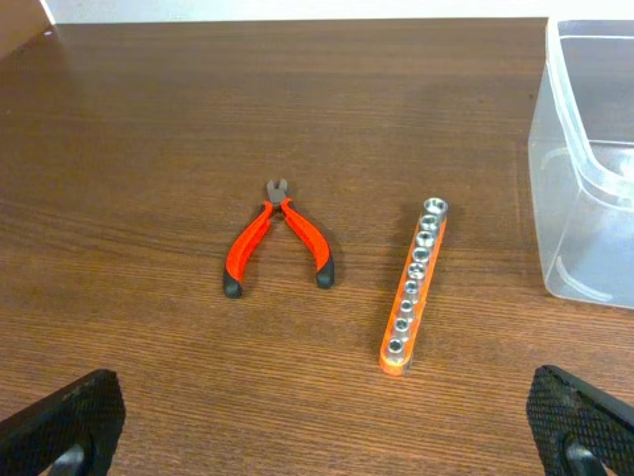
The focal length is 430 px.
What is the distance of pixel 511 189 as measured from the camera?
318 millimetres

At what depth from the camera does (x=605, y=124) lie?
0.332m

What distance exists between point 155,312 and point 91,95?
0.332 m

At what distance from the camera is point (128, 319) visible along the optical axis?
27.5 cm

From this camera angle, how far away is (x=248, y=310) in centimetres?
27.0

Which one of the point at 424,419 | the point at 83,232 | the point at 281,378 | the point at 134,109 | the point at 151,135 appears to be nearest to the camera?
the point at 424,419

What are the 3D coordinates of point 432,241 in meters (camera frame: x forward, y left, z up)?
(0.271, -0.074, -0.002)

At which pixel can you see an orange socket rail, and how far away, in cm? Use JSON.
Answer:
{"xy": [414, 280], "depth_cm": 25.4}

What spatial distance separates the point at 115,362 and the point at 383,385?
0.514 feet

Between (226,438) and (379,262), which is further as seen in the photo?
(379,262)

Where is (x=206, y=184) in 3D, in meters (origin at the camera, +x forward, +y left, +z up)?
(0.358, 0.091, 0.044)

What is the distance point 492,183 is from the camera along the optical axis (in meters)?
0.325

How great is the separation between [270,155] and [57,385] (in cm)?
23.0

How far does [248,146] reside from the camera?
38.9cm

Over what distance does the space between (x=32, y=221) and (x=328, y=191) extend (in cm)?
24.0

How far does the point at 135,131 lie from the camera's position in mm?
426

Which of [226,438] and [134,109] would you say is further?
[134,109]

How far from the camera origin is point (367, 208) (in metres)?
0.321
